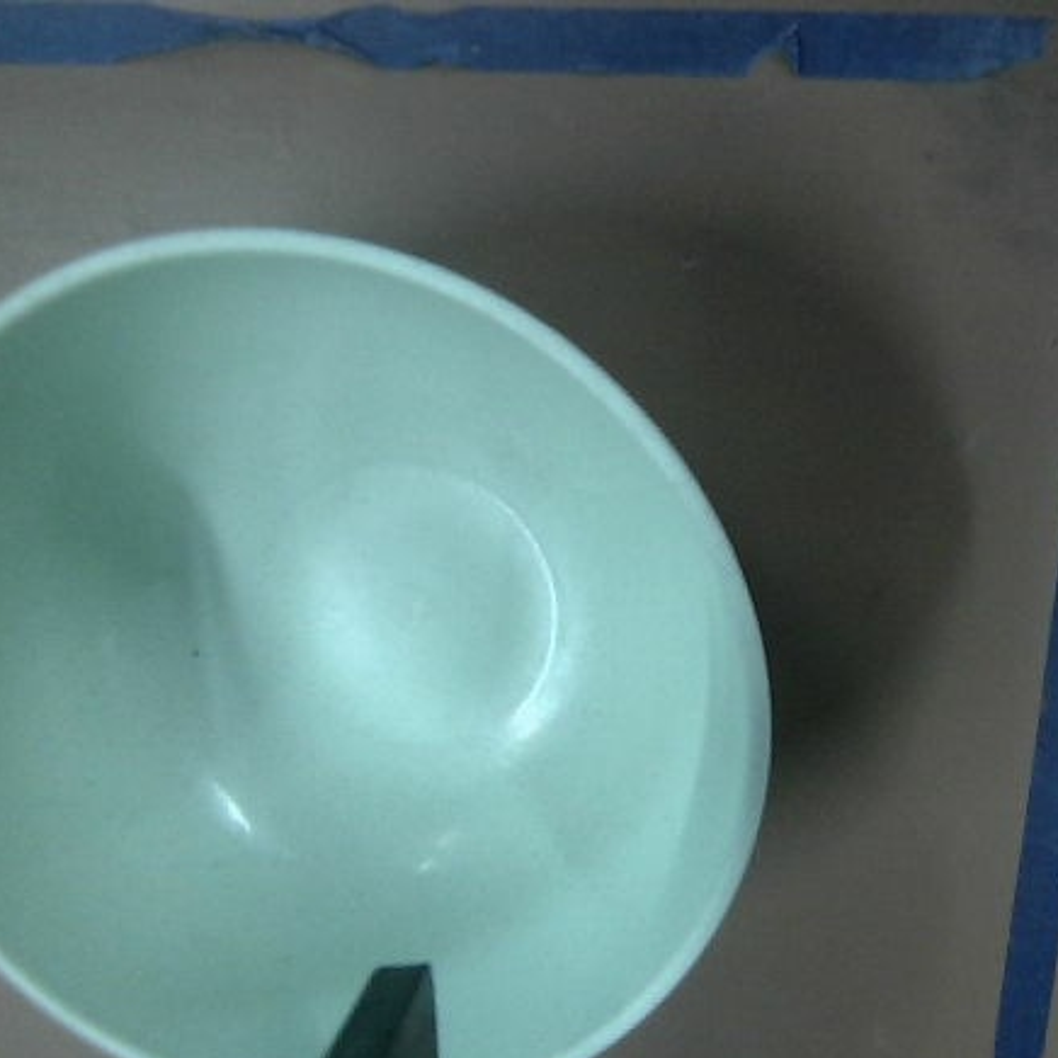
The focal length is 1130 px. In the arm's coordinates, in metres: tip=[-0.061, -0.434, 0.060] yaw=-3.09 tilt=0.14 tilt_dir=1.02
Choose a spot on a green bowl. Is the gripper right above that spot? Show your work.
Green bowl: at (319, 656)
Where the gripper would land: (775, 814)
Offset right in the picture ≈ -0.083 m
Offset up in the picture ≈ 0.034 m
Picture right, in the arm's axes = (cos(yaw), sin(yaw)) = (cos(-3.09), sin(-3.09)) = (-0.999, -0.052)
Picture up, in the arm's axes = (-sin(yaw), cos(yaw)) = (0.052, -0.999)
Move = offset right * picture right + offset up * picture up = -0.083 * (-0.999, -0.052) + 0.034 * (0.052, -0.999) = (0.085, -0.030) m
Goal = tip + move = (-0.061, -0.434) + (0.085, -0.030) = (0.024, -0.464) m
Distance to move = sqrt(0.085^2 + (-0.030)^2) = 0.090 m
Lined up (within 0.02 m)? 0.090 >= 0.02, so no
